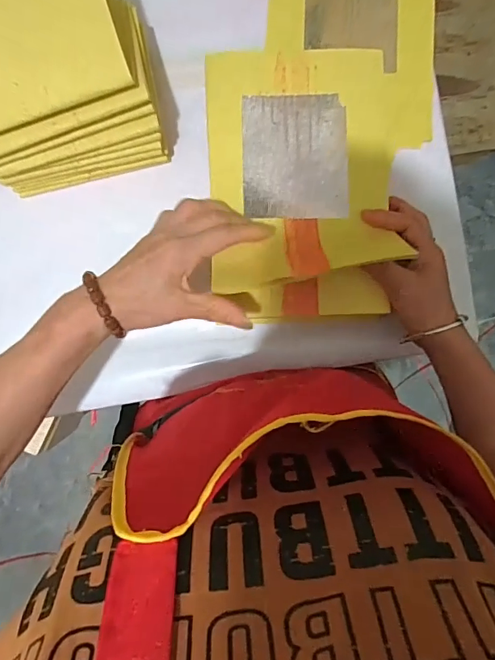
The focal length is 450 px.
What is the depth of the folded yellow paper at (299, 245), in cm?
37.6
